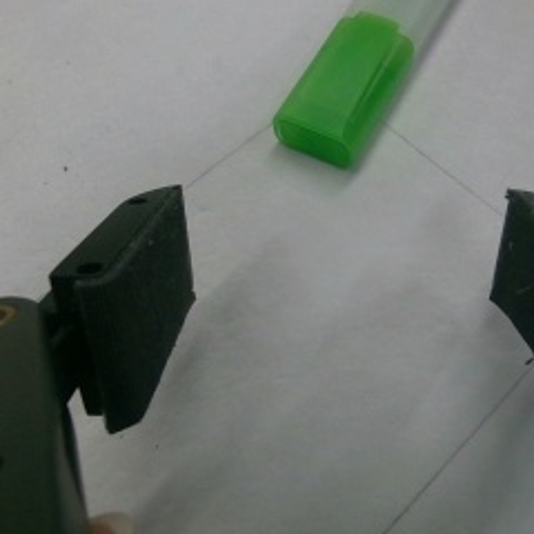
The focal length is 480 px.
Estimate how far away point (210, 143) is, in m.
0.138
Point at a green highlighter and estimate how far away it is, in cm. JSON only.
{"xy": [345, 90], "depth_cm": 12.7}
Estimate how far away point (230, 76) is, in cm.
14.7
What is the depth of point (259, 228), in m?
0.126
